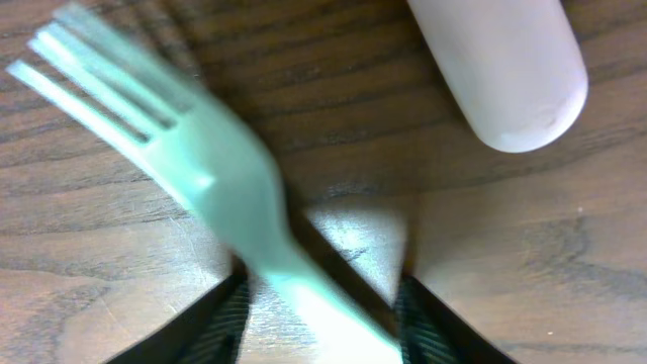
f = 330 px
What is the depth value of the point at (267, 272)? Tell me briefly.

That's 8.7 cm.

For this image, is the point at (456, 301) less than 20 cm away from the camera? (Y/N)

Y

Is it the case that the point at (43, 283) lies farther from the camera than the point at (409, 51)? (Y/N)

Y

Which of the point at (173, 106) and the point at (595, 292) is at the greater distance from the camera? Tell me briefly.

The point at (595, 292) is the farther one.

